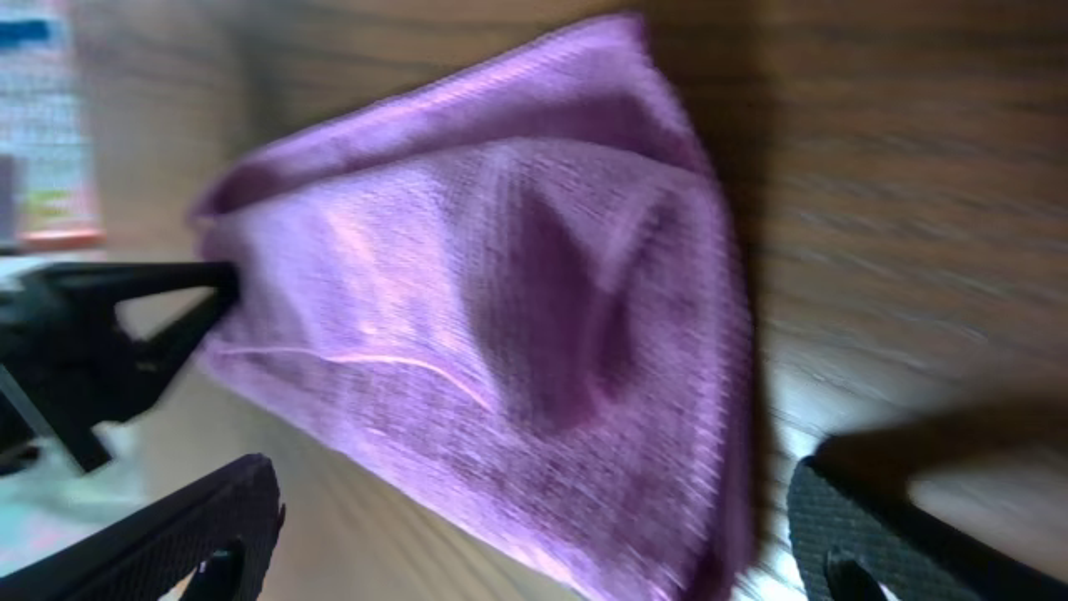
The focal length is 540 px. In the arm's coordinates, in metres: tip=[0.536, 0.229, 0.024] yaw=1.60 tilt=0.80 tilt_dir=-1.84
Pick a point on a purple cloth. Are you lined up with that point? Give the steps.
Purple cloth: pixel (488, 326)
Going straight down, the gripper lands at: (617, 445)
Error right in the picture ≈ -0.022 m
Error up in the picture ≈ 0.025 m
Picture right, in the arm's axes = (cos(yaw), sin(yaw)) = (cos(1.60), sin(1.60)) = (-0.029, 1.000)
Picture up, in the arm's axes = (-sin(yaw), cos(yaw)) = (-1.000, -0.029)
Move = error right × picture right + error up × picture up = -0.022 × (-0.029, 1.000) + 0.025 × (-1.000, -0.029) = (-0.024, -0.023) m
Target = tip + move = (0.536, 0.229) + (-0.024, -0.023) = (0.512, 0.206) m
Distance to move = √((-0.024)² + (-0.023)²) = 0.033 m
Lined up (within 0.02 m)? 0.033 ≥ 0.02, so no
